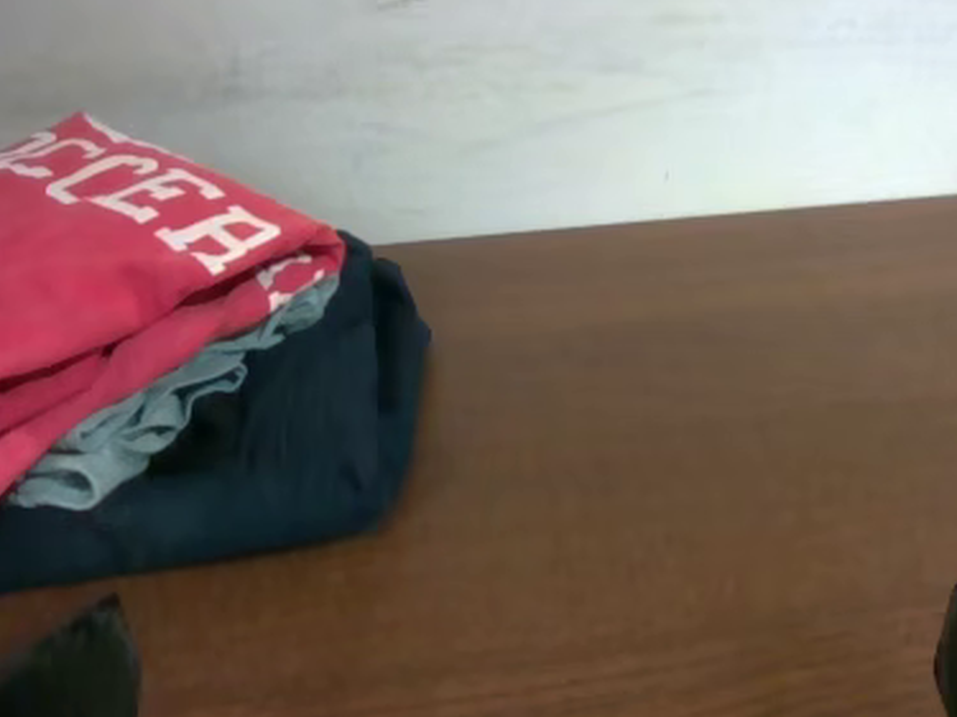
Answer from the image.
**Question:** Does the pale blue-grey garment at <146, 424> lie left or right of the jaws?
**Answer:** left

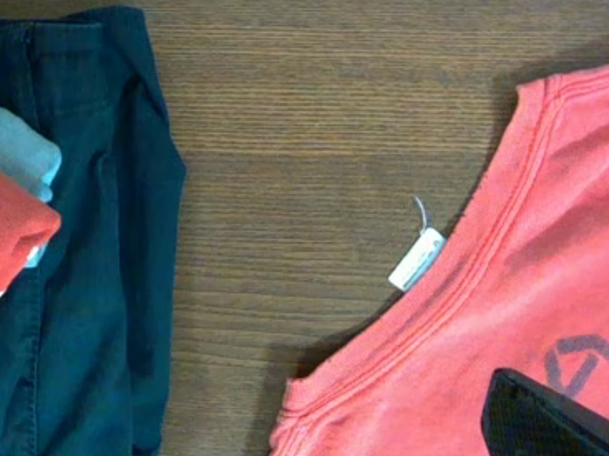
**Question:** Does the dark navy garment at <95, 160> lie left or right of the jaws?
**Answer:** left

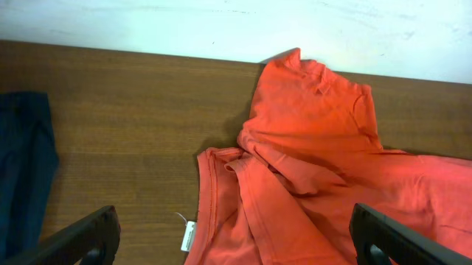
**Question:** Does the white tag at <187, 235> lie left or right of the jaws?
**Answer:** left

